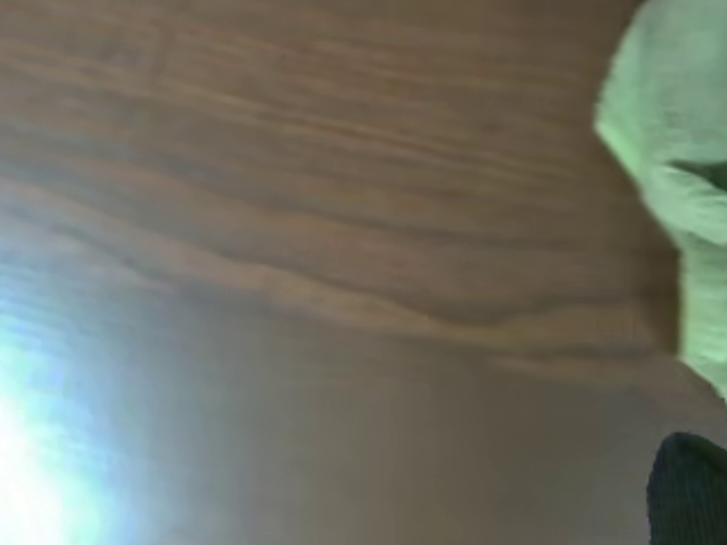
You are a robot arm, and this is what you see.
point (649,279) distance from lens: 34.4 centimeters
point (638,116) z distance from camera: 30.5 centimeters
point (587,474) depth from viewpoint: 36.0 centimeters
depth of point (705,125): 29.2 centimeters
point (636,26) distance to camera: 30.8 centimeters
